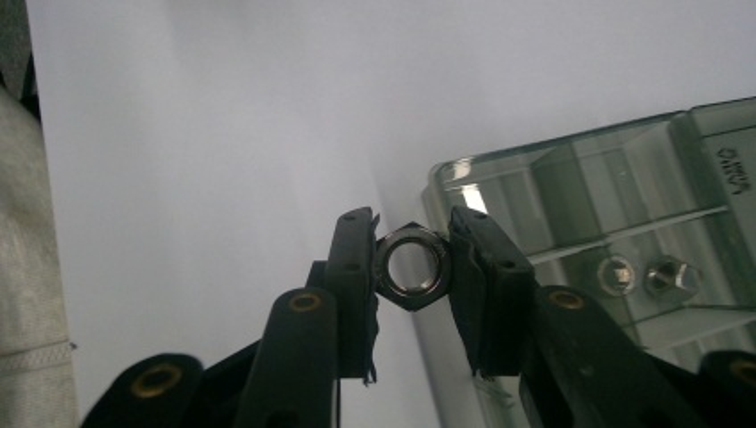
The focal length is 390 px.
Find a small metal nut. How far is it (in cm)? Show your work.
Pixel: (673, 277)
Endpoints: (647, 271), (697, 290)
Size in pixels = √((697 − 647)² + (290 − 271)²) = 53 px
Real size ≈ 2.7 cm
Depth = focal length × real size ÷ size in pixels = 390 × 2.7 ÷ 53 = 19.9 cm
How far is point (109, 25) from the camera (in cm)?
20.2
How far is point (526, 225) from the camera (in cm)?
20.6
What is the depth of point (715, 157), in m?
0.205
